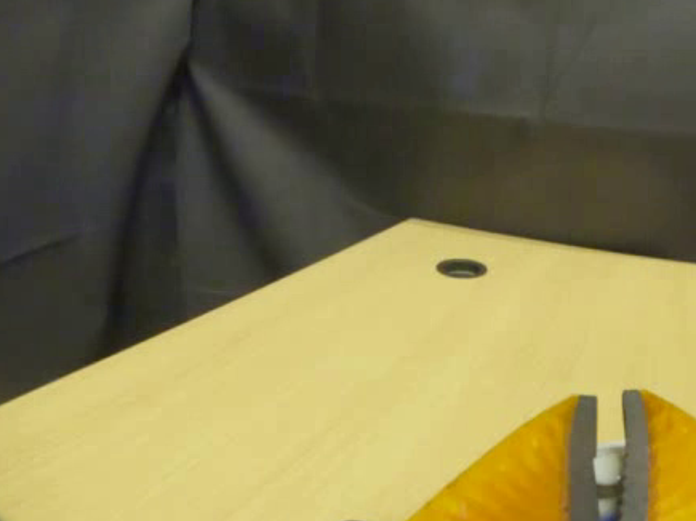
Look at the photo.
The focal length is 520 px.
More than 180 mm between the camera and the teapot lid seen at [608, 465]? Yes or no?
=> no
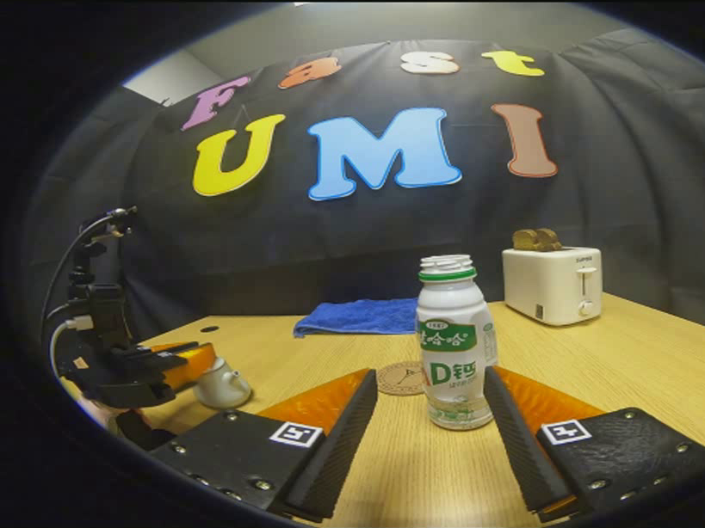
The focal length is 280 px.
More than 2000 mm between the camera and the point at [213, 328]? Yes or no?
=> no
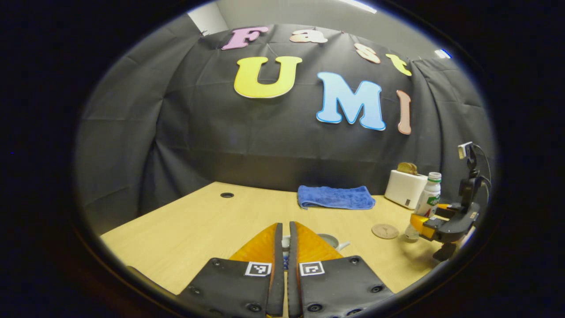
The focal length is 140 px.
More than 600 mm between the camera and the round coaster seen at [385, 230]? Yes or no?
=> no
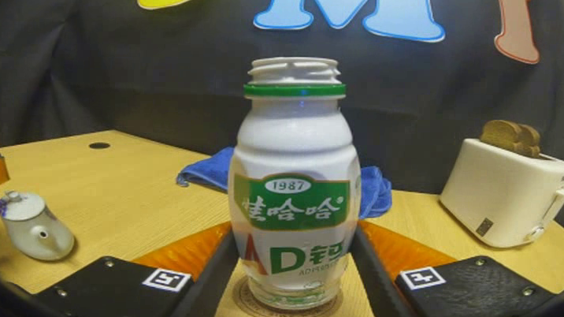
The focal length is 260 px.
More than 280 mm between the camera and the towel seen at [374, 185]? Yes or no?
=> yes
